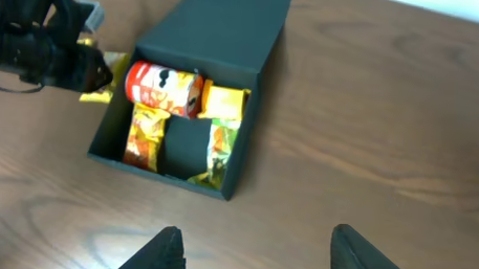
Side to side, the width of the can is about 0.063 metres.
A ruler laid along the can would read about 0.113 metres.
The distance from the camera to the green packet located at (224, 129) is 0.526 metres.
The camera sees the can at a depth of 0.500 metres.
